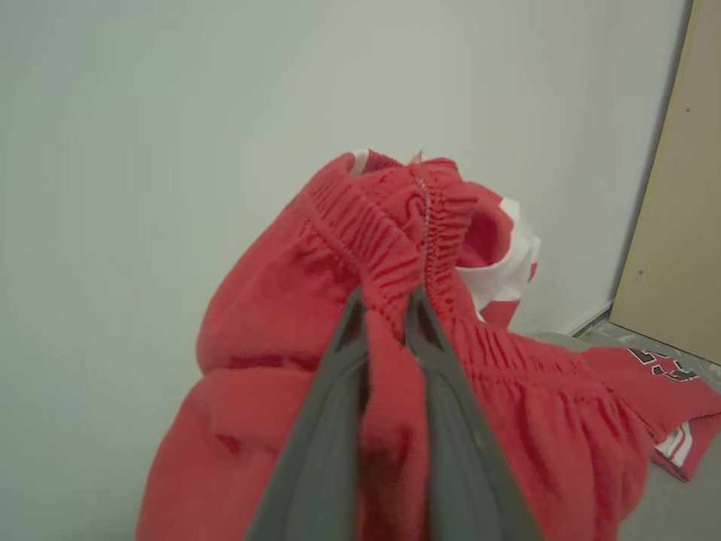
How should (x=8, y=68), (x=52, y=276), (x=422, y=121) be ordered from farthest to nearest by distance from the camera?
(x=422, y=121)
(x=52, y=276)
(x=8, y=68)

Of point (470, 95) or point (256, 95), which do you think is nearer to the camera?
point (256, 95)

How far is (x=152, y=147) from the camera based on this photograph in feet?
1.124

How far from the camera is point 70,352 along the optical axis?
1.116ft

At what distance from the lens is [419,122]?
0.529 meters

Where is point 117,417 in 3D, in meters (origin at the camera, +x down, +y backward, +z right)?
(0.156, -0.379, -0.258)

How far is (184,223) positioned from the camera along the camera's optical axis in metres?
0.375

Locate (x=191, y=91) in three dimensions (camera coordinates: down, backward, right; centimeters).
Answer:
(-16.9, -34.9, -15.9)

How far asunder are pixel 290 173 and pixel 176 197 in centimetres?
12.7

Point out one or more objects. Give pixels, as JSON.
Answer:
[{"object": "waistband", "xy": [373, 248]}]

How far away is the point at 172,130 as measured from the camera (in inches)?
13.72

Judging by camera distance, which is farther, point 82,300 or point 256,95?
point 256,95

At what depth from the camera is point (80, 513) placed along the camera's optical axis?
0.376 meters

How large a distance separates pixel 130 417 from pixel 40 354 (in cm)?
11.1

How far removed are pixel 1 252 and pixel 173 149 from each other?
16.4 centimetres

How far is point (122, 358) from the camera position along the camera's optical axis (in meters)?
0.368

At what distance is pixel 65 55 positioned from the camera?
0.289 meters

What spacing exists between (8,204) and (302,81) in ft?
0.967
